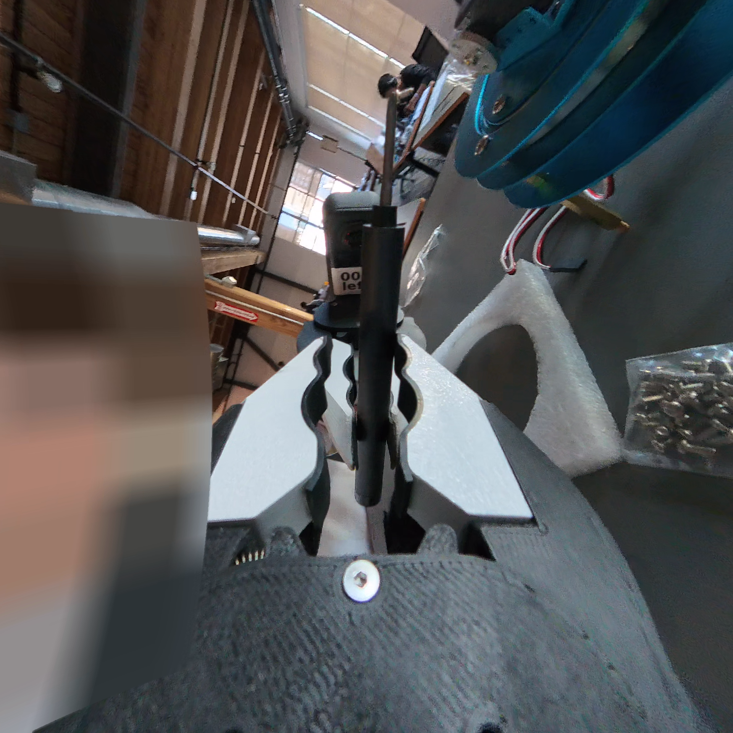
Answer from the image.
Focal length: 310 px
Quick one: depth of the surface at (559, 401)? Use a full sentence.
From the viewpoint of this photo, the surface at (559, 401) is 12.4 cm away.
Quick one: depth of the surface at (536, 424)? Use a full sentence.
From the viewpoint of this photo, the surface at (536, 424) is 13.2 cm away.
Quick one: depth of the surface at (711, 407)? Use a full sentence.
From the viewpoint of this photo, the surface at (711, 407) is 8.9 cm away.
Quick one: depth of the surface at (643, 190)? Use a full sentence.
From the viewpoint of this photo, the surface at (643, 190) is 13.3 cm away.
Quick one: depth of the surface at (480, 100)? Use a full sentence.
From the viewpoint of this photo, the surface at (480, 100) is 14.0 cm away.
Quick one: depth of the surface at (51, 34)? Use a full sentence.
From the viewpoint of this photo, the surface at (51, 34) is 213.9 cm away.
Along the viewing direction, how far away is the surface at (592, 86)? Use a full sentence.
Along the camera's viewing axis, the surface at (592, 86) is 8.0 cm out.
